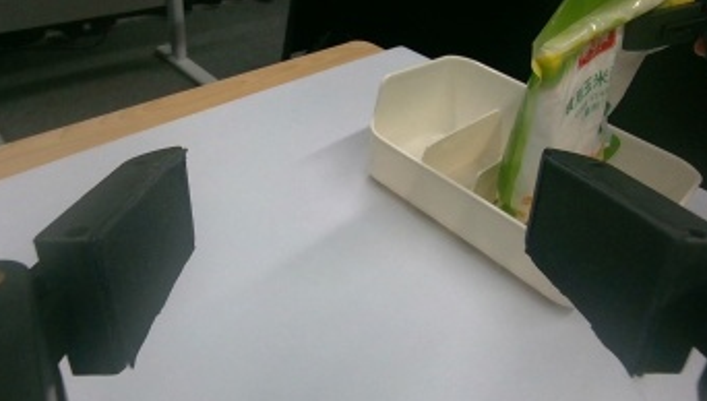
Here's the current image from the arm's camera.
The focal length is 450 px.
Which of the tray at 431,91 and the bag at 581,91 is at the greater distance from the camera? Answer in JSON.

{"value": "tray"}

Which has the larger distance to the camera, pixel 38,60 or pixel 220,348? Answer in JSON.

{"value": "pixel 38,60"}

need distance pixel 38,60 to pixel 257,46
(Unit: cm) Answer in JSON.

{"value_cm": 90.5}

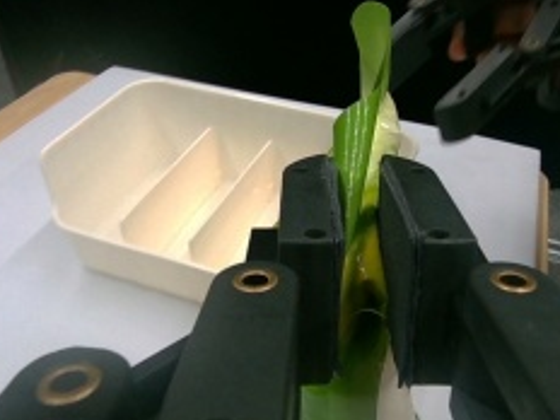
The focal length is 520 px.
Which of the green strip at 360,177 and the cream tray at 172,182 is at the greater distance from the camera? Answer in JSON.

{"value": "cream tray"}

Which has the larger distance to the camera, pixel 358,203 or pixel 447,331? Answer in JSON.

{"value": "pixel 358,203"}

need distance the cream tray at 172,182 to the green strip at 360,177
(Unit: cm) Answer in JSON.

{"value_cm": 29.6}

